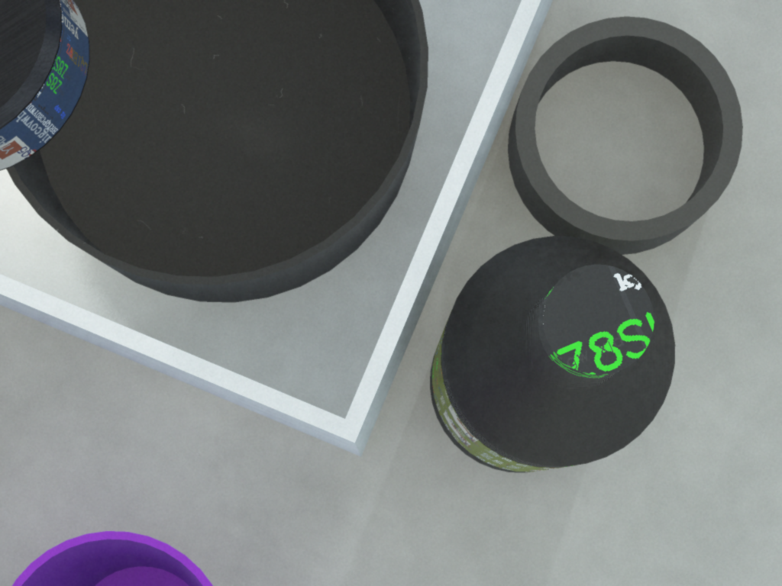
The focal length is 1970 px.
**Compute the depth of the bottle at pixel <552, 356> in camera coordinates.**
Somewhere near 54.4 cm.

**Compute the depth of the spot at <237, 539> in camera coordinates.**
Somewhere near 82.6 cm.

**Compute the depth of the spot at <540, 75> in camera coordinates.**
Somewhere near 79.8 cm.

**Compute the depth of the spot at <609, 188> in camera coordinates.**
Somewhere near 84.2 cm.

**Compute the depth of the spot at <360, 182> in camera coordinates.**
Somewhere near 83.5 cm.

